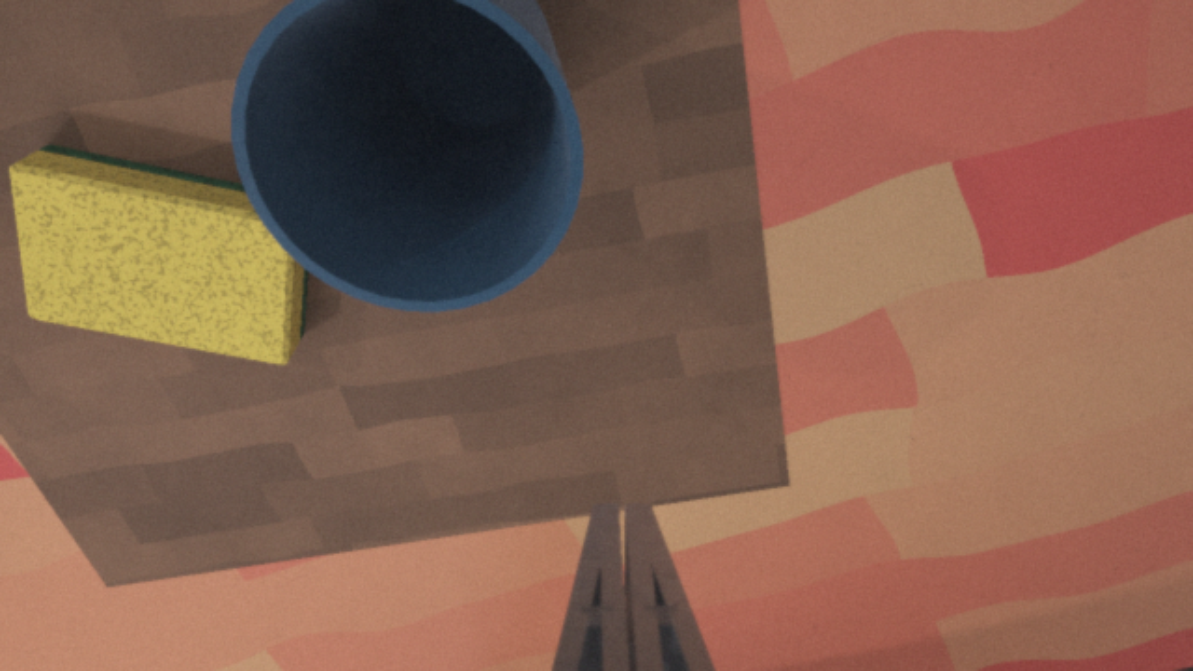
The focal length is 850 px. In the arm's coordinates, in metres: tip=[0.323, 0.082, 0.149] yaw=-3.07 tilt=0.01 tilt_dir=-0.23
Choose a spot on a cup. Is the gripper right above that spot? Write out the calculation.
Cup: pixel (411, 146)
Going straight down, the gripper lands at: (607, 137)
Offset right in the image ≈ -0.064 m
Offset up in the image ≈ 0.009 m
Image right, in the arm's axes = (cos(yaw), sin(yaw)) = (cos(-3.07), sin(-3.07)) = (-0.997, -0.072)
Image up, in the arm's axes = (-sin(yaw), cos(yaw)) = (0.072, -0.997)
Move = offset right · image right + offset up · image up = -0.064 · (-0.997, -0.072) + 0.009 · (0.072, -0.997) = (0.064, -0.004) m
Goal = tip + move = (0.323, 0.082) + (0.064, -0.004) = (0.387, 0.078) m
Distance to move = √(0.064² + (-0.004)²) = 0.064 m
Lined up (within 0.02 m)? 0.064 ≥ 0.02, so no
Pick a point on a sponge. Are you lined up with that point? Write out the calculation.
Sponge: pixel (153, 256)
Going straight down, the gripper lands at: (607, 137)
Offset right in the image ≈ -0.163 m
Offset up in the image ≈ -0.033 m
Image right, in the arm's axes = (cos(yaw), sin(yaw)) = (cos(-3.07), sin(-3.07)) = (-0.997, -0.072)
Image up, in the arm's axes = (-sin(yaw), cos(yaw)) = (0.072, -0.997)
Move = offset right · image right + offset up · image up = -0.163 · (-0.997, -0.072) + (-0.033) · (0.072, -0.997) = (0.160, 0.045) m
Goal = tip + move = (0.323, 0.082) + (0.160, 0.045) = (0.483, 0.127) m
Distance to move = √(0.160² + 0.045²) = 0.166 m
Lined up (within 0.02 m)? 0.166 ≥ 0.02, so no
